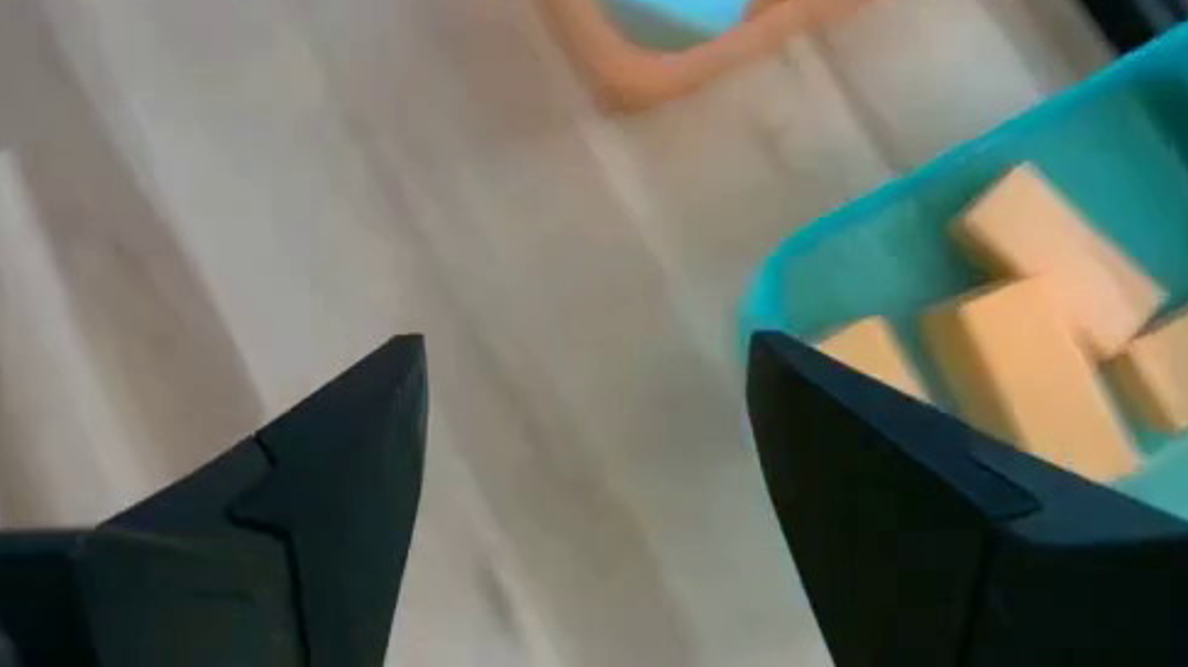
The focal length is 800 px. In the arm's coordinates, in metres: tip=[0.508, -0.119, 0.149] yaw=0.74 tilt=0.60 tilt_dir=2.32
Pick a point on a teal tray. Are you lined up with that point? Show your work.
Teal tray: pixel (800, 289)
Spot straight below the gripper: (559, 399)
Offset right in the image ≈ 0.083 m
Offset up in the image ≈ 0.037 m
Image right, in the arm's axes = (cos(yaw), sin(yaw)) = (cos(0.74), sin(0.74)) = (0.738, 0.674)
Image up, in the arm's axes = (-sin(yaw), cos(yaw)) = (-0.674, 0.738)
Move = offset right × image right + offset up × image up = 0.083 × (0.738, 0.674) + 0.037 × (-0.674, 0.738) = (0.036, 0.083) m
Goal = tip + move = (0.508, -0.119) + (0.036, 0.083) = (0.544, -0.036) m
Distance to move = √(0.036² + 0.083²) = 0.090 m
Lined up (within 0.02 m)? 0.090 ≥ 0.02, so no
